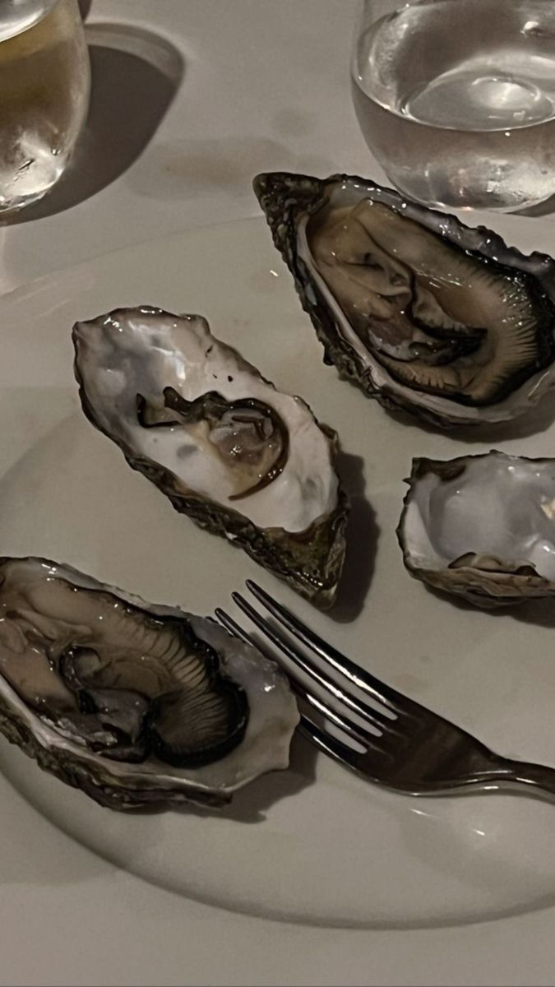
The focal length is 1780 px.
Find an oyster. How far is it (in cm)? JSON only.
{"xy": [219, 440], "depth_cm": 44.8}
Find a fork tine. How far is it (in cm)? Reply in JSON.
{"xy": [298, 686], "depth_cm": 39.5}
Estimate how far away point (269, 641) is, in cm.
40.5
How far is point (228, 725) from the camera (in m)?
0.380
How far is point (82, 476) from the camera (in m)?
0.441
